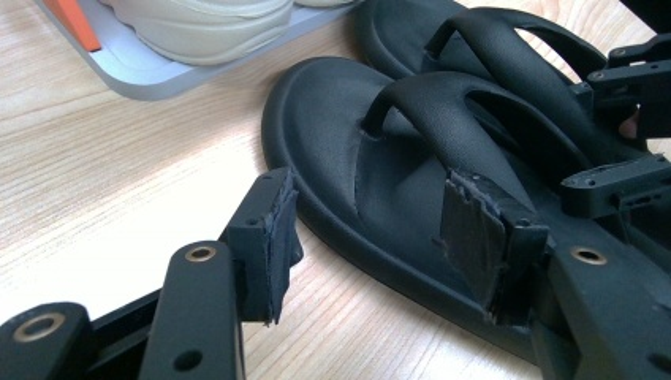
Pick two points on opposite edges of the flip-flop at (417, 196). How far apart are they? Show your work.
Real size: about 11.4 cm
Edges: (375, 276), (480, 79)
Apparent size = sqrt((480 - 375)^2 + (276 - 79)^2) = 223 px
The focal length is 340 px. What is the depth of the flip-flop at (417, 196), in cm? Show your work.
Distance = focal length * real size / apparent size = 340 * 11.4 / 223 = 17.4 cm
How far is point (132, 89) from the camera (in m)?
0.169
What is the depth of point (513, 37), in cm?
19.6
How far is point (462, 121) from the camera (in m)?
0.152
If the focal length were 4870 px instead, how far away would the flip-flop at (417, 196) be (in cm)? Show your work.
Distance = focal length * real size / apparent size = 4870 * 11.4 / 223 = 249.0 cm
